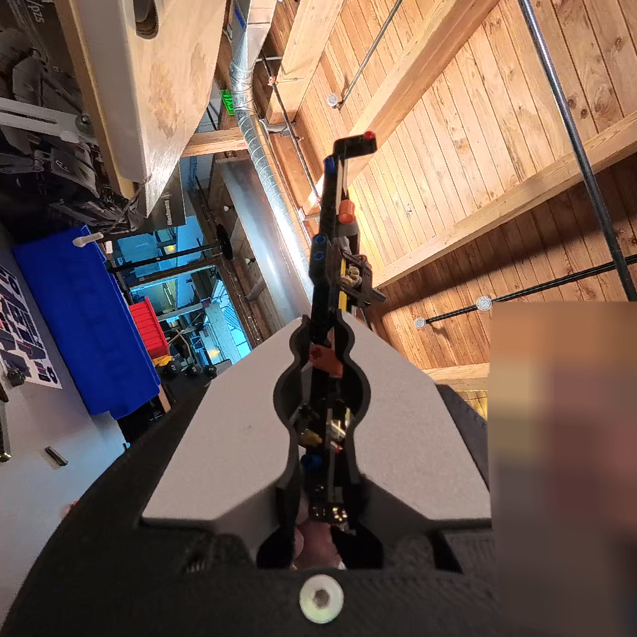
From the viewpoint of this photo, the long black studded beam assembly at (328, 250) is 0.146 metres away.
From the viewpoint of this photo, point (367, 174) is 4.026 metres away.
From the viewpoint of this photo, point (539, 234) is 2.621 metres away.
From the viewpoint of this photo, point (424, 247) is 3.101 metres away.
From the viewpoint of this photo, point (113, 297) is 0.551 metres away.
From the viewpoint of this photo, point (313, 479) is 0.147 metres away.
